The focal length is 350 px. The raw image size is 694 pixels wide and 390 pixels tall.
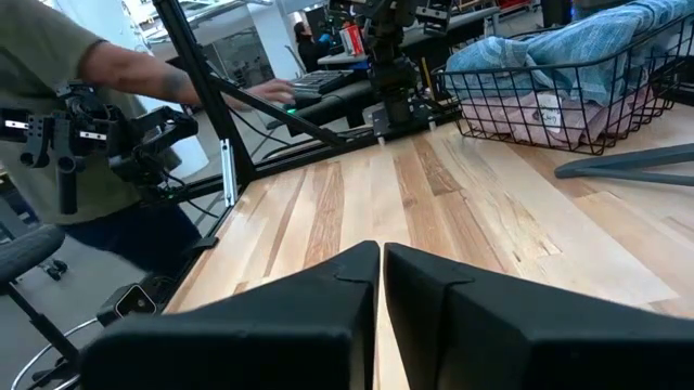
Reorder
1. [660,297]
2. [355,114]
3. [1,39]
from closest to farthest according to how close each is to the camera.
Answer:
[660,297] < [1,39] < [355,114]

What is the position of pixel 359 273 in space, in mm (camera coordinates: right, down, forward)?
(2, 14, 67)

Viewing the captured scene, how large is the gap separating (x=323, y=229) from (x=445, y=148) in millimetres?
266

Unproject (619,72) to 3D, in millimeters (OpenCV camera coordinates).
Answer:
(299, -138, 386)

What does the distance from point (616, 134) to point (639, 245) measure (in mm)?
217

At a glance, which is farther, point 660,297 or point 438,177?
point 438,177

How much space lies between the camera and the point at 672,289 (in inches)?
9.79

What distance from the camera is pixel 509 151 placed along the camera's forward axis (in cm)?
52.4

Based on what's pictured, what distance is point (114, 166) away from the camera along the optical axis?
2.345 ft

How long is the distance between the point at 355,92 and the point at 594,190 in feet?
2.521

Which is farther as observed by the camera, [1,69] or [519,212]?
[1,69]

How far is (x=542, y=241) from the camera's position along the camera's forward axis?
0.334 meters

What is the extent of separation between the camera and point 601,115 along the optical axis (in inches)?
16.28

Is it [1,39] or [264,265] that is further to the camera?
[1,39]

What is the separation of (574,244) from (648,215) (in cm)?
7.5

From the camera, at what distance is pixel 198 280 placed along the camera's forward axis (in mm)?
478

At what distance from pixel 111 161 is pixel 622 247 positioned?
0.828 meters

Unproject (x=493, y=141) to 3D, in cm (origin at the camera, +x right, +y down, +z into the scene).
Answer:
(23.5, -9.1, 57.3)

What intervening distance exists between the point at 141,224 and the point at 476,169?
802mm

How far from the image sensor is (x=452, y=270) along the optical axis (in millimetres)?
70

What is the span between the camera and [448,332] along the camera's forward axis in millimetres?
60

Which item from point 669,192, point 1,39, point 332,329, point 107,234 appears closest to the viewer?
point 332,329

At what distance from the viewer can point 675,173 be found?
1.162 ft
